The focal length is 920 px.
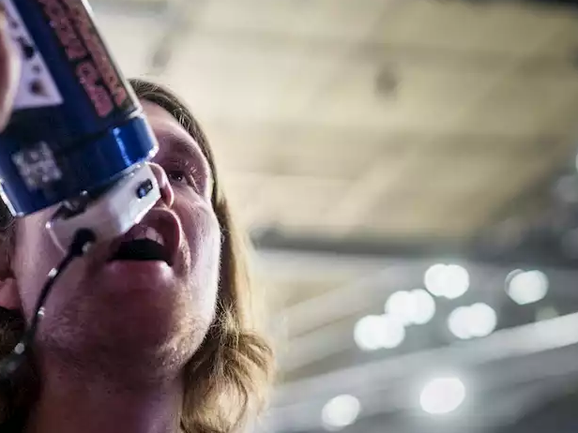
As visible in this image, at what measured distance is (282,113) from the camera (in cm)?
497

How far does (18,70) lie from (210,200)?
0.63 m

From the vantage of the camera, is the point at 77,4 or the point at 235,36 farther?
the point at 235,36

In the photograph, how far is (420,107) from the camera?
5.07 meters

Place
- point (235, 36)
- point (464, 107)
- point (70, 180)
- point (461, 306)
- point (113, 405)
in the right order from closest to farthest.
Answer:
point (70, 180) < point (113, 405) < point (235, 36) < point (464, 107) < point (461, 306)

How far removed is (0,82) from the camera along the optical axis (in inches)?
23.1

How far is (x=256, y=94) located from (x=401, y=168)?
52.3 inches

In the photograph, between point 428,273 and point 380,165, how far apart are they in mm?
813

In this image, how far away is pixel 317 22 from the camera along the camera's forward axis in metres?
4.26

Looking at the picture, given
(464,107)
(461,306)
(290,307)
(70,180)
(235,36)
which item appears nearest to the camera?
(70,180)

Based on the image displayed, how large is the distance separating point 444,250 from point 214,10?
2.27m

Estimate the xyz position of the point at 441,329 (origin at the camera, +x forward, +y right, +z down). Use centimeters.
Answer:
(638, 102, 77)

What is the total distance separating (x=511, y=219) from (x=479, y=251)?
34.8 inches

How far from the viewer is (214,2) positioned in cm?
402

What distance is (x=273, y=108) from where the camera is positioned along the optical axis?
16.1 feet

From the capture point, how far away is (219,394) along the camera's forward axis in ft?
4.40

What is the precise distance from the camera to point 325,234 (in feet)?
17.7

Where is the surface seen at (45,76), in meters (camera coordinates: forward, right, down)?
(0.65, -0.18, -0.10)

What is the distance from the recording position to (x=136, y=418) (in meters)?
1.00

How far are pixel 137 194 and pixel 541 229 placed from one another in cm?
526

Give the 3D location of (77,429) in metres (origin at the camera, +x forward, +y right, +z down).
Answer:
(0.98, -0.23, 0.23)

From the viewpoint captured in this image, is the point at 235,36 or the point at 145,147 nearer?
the point at 145,147

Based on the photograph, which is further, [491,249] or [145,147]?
[491,249]
